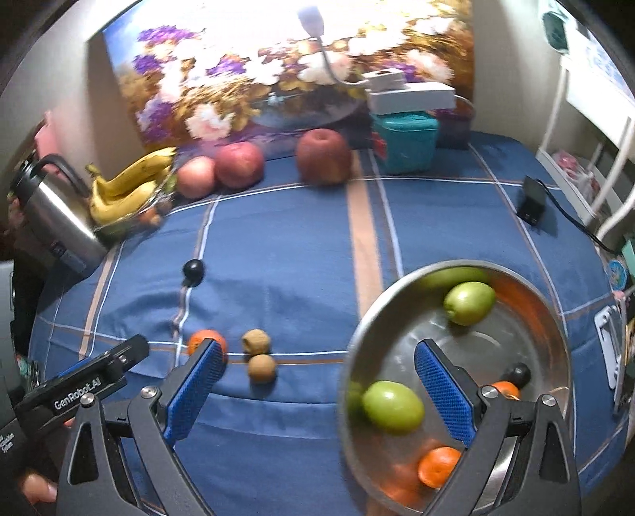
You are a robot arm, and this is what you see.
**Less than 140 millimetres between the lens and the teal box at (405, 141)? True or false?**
False

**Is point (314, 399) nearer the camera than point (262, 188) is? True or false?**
True

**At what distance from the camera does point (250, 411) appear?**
The z-distance from the camera to point (250, 411) is 190 millimetres.

